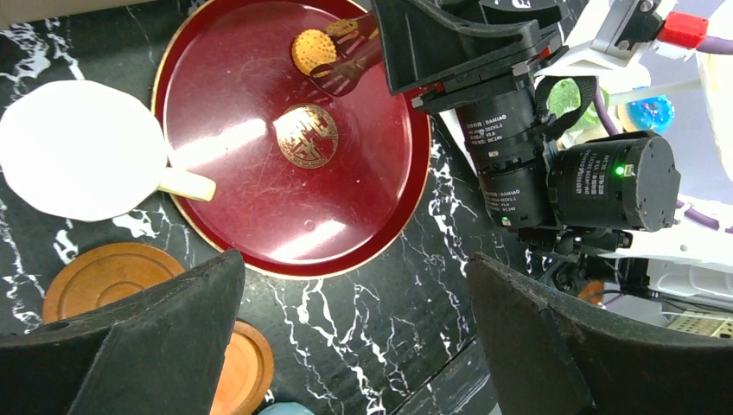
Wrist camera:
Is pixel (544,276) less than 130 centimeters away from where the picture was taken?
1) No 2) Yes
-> 2)
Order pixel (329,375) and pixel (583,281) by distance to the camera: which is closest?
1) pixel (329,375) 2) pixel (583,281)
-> 1)
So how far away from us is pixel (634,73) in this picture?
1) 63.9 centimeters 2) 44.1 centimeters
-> 2)
